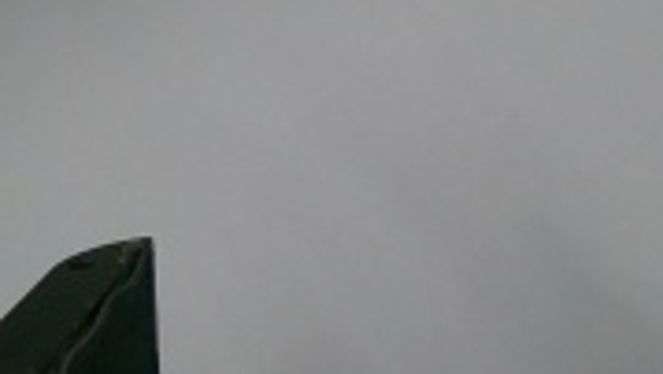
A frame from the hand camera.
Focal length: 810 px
**How far does the surface at (253, 261) lie from the point of view of this shot (millimetres)?**
around 201 mm

**How much distance lies between the surface at (457, 372) and the surface at (398, 31), point to point (millimetres)?**
around 114 mm

**I'm trying to figure out if the surface at (457, 372) or the surface at (409, 24) is closer to the camera. Which?**
the surface at (457, 372)

**I'd like the distance from the camera to the surface at (416, 1). Use millimetres.**
around 256 mm

**Give me the range from the camera to the surface at (183, 187). Use millimetres.**
around 218 mm

